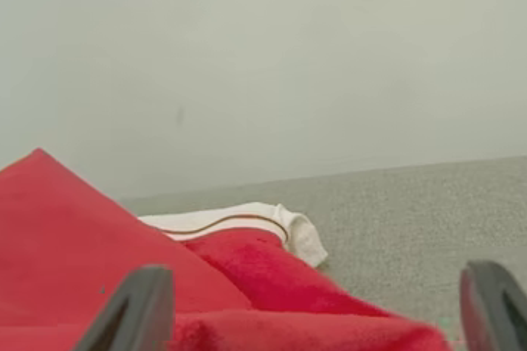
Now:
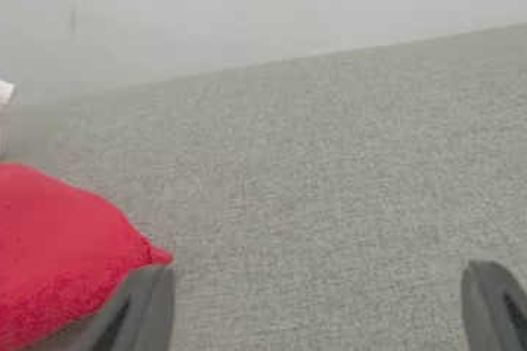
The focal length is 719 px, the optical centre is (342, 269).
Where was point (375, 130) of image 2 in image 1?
[481, 256]
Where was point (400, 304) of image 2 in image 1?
out of view
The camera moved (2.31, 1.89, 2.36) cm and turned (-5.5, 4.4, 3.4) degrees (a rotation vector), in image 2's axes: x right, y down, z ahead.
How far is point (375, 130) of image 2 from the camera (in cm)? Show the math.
Same point in image 1: (481, 256)
Lens distortion: small
Without the rotation = (481, 256) rotated by (5.5, -4.4, -3.4) degrees = (422, 181)
Disparity in y = 181 - 130 = 51 px
Pixels from centre = 181 - 269 = -88 px
Depth = (focal length * move down - pixels from centre * move ahead) / disparity = (719 * 1.89 - (-88) * 2.36) / 51 = (1358.91 - (-207.68)) / 51 = 1566.59 / 51 = 30.7 cm
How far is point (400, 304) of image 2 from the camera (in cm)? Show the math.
Same point in image 1: out of view, so can't triangulate
Depth by eye ≈ 21.9 cm
